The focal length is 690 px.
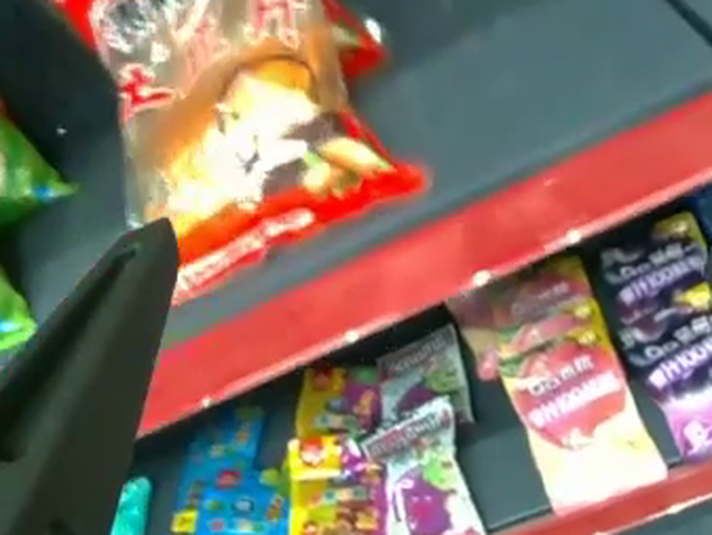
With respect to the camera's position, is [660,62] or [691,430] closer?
[660,62]

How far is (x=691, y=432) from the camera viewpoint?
0.621 metres

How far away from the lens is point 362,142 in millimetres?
373

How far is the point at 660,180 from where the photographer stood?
0.338m

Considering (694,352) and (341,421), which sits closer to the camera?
(694,352)

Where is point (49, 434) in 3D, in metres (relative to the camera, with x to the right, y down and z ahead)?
(-0.035, 0.019, 0.082)

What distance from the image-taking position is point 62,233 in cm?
55.0

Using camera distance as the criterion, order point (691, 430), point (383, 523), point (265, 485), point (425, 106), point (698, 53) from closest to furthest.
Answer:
point (698, 53)
point (425, 106)
point (691, 430)
point (383, 523)
point (265, 485)

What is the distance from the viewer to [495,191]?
34.9cm

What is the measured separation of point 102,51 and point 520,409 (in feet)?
1.612

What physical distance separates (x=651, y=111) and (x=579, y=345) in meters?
0.405

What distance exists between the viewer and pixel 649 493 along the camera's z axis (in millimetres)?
629

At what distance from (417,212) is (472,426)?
0.437m

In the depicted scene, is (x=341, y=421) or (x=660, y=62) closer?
(x=660, y=62)

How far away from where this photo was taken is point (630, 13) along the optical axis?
0.380 metres

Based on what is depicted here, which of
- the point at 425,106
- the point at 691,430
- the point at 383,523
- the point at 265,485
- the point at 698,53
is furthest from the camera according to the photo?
the point at 265,485

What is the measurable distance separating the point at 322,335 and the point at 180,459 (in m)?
0.627

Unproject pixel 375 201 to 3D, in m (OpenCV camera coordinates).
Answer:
(0.011, -0.034, 0.380)

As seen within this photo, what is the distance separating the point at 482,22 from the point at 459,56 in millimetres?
31

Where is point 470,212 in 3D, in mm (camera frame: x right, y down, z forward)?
(58, -27, 352)

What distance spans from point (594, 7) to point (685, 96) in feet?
0.338

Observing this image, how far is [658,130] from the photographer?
1.080 feet

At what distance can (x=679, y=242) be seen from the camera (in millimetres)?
731
